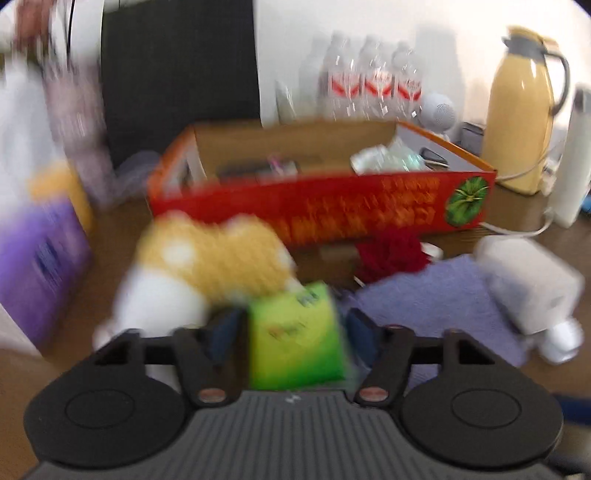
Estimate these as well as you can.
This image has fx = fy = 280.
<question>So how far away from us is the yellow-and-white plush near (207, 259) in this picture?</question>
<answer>Approximately 156 millimeters</answer>
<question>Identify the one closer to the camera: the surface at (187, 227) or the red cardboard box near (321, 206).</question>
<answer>The surface at (187, 227)</answer>
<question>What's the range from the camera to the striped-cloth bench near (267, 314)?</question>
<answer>I don't see the striped-cloth bench anywhere in the frame.</answer>
